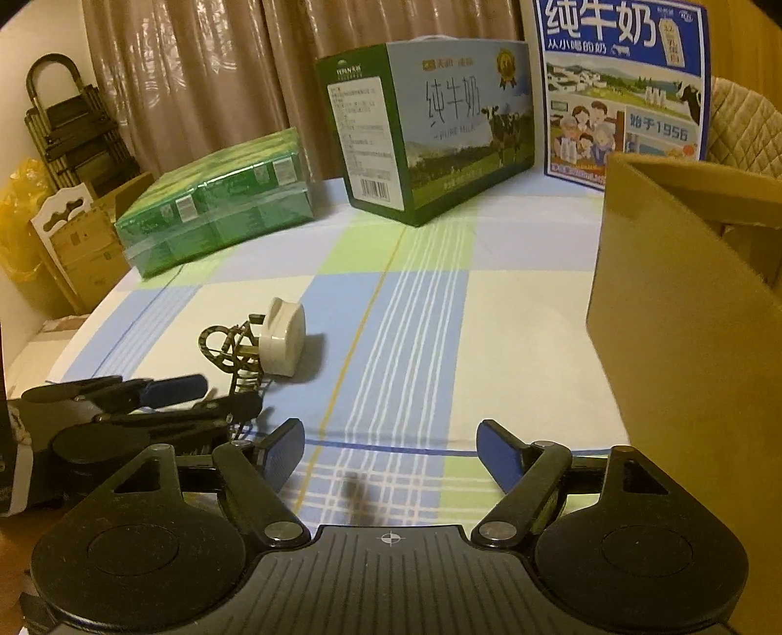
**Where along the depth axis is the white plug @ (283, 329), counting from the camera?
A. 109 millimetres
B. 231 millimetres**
B

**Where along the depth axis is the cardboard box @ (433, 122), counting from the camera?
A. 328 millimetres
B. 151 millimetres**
A

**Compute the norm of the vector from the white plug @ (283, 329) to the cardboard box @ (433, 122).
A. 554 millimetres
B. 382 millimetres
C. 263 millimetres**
C

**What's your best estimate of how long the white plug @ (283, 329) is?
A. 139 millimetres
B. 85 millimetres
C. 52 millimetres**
C

